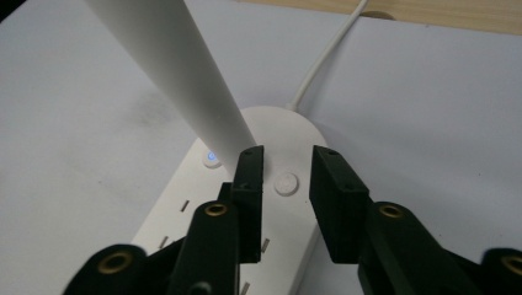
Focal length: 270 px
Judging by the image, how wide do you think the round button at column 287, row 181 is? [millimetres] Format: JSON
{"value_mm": 14}
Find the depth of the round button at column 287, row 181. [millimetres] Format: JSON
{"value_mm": 156}
